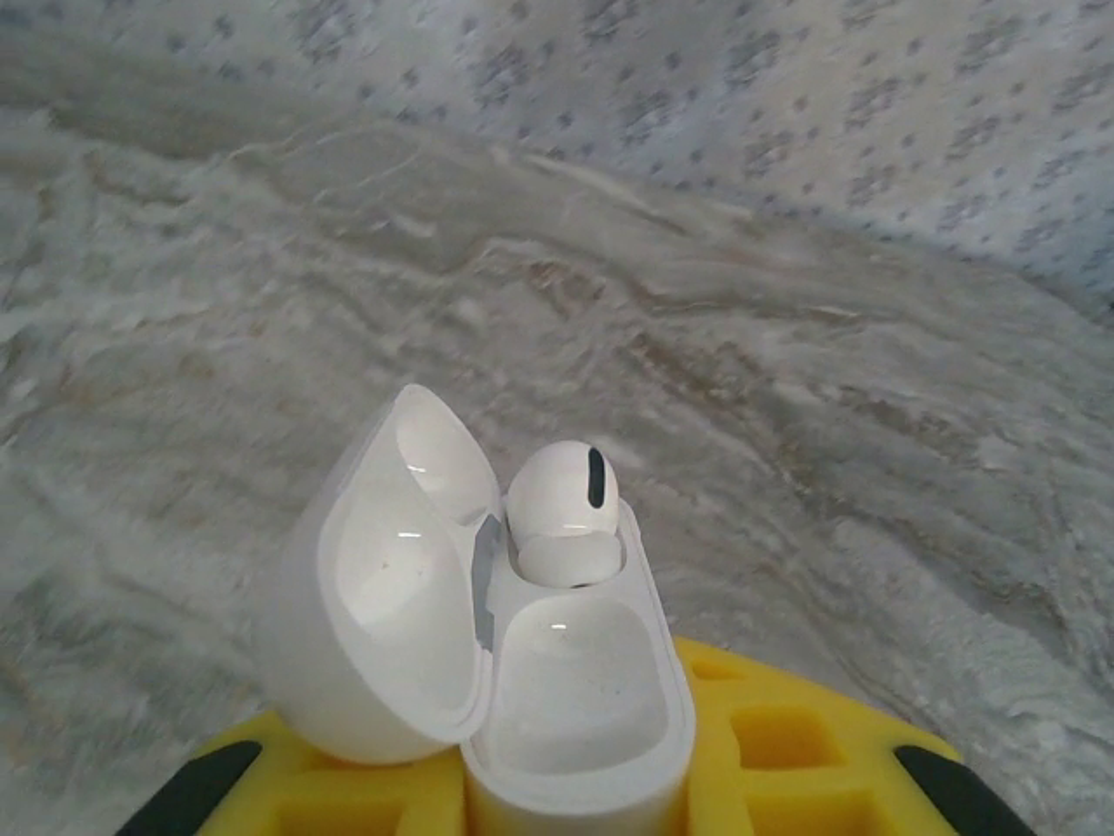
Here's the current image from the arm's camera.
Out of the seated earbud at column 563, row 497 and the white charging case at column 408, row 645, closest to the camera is the white charging case.
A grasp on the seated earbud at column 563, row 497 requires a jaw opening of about 1.3 centimeters.
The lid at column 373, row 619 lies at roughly 5.7 centimeters from the camera.
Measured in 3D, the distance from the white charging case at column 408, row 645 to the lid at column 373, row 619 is 0.4 centimeters.
